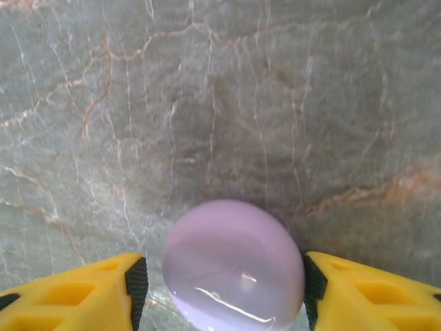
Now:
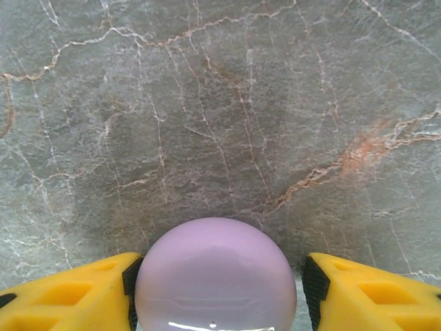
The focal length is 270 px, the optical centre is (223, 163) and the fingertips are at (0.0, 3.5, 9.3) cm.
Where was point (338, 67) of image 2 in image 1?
[404, 87]
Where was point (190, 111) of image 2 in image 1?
[244, 107]
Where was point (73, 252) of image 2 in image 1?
[130, 204]
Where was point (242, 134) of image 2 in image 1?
[287, 138]
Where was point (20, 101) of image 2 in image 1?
[116, 75]
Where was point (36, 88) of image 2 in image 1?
[128, 67]
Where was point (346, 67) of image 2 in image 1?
[414, 88]
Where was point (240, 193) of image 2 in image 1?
[274, 192]
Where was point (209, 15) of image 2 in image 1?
[278, 19]
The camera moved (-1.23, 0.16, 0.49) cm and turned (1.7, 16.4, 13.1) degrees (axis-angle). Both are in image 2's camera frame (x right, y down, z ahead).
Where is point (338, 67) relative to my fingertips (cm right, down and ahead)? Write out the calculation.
Same point in image 1: (404, 87)
Lens distortion: small
With the camera's turn undone = (404, 87) rotated by (-1.7, -16.4, -13.1) degrees = (290, 78)
Parallax in x = 290 − 338 = -48 px
Pixels from centre = 290 − 223 = 67 px
Depth = (focal length × move right − pixels from centre × move ahead) ÷ parallax = (270 × (-1.23) − 67 × 0.49) ÷ (-48) = (-332.1 − 32.83) ÷ (-48) = -364.93 ÷ (-48) = 7.6 cm
Right of the camera = (x − centre x) × depth ÷ focal length = (338 − 223) × 7.6 ÷ 270 = 3.2 cm
Down from the camera = (y − centre y) × depth ÷ focal length = (67 − 163) × 7.6 ÷ 270 = -2.7 cm
Offset = (right, down, depth) − fingertips = (3.2, -2.7, 7.6) − (0.0, 3.5, 9.3) = (3.2, -6.2, -1.7) cm
Would closing now pinch that exact spot? no
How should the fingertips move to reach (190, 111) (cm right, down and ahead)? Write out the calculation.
Same point in image 1: (244, 107)
Lens distortion: small
With the camera's turn undone = (244, 107) rotated by (-1.7, -16.4, -13.1) degrees = (154, 120)
Parallax in x = 154 − 190 = -36 px
Pixels from centre = 154 − 223 = -69 px
Depth = (focal length × move right − pixels from centre × move ahead) ÷ parallax = (270 × (-1.23) − (-69) × 0.49) ÷ (-36) = (-332.1 − (-33.81)) ÷ (-36) = -298.29 ÷ (-36) = 8.3 cm
Right of the camera = (x − centre x) × depth ÷ focal length = (190 − 223) × 8.3 ÷ 270 = -1.0 cm
Down from the camera = (y − centre y) × depth ÷ focal length = (111 − 163) × 8.3 ÷ 270 = -1.6 cm
Offset = (right, down, depth) − fingertips = (-1.0, -1.6, 8.3) − (0.0, 3.5, 9.3) = (-1.0, -5.1, -1.0) cm
Would closing now pinch that exact spot? no
